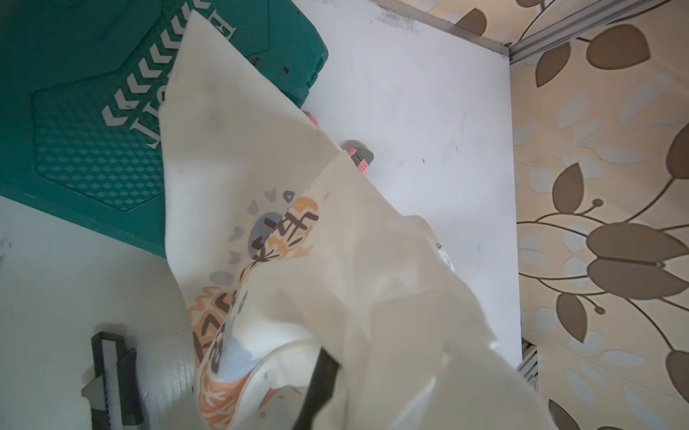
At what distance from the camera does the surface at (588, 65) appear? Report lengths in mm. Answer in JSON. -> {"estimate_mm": 507}
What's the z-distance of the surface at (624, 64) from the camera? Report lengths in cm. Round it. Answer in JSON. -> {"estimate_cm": 47}
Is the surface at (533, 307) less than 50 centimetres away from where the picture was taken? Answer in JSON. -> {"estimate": false}
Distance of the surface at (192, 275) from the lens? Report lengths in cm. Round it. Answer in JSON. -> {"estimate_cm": 19}
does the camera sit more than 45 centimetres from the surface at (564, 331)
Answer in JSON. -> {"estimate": true}
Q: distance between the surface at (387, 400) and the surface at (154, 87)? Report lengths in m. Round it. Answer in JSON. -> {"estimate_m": 0.23}
